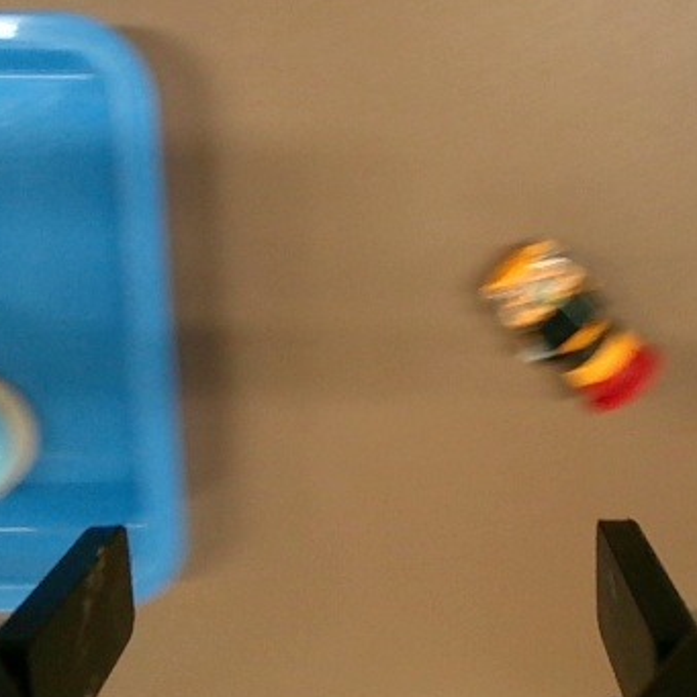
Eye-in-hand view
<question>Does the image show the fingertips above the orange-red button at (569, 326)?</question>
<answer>no</answer>
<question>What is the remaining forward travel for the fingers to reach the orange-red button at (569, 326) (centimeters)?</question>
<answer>about 17.6 centimeters</answer>
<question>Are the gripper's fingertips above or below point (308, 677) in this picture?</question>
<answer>above</answer>
